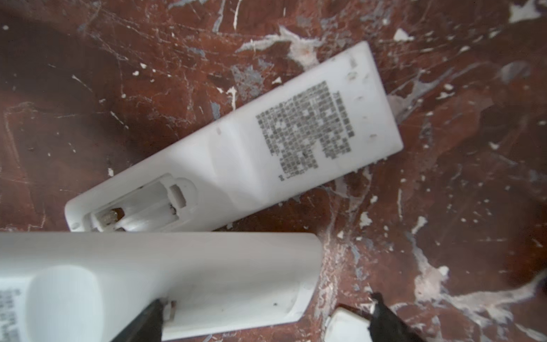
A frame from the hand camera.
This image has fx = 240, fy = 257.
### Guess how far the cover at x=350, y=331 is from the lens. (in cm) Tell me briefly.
The cover at x=350, y=331 sits about 14.0 cm away.

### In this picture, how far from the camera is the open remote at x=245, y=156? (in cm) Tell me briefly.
11.5 cm or so.

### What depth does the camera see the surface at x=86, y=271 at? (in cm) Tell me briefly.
7.6 cm, roughly.

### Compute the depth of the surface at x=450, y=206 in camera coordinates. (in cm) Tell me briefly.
12.8 cm from the camera.

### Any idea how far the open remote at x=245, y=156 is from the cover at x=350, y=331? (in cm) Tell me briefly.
Approximately 11.5 cm.

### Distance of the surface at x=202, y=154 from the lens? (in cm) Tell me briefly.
It's roughly 11.7 cm from the lens.

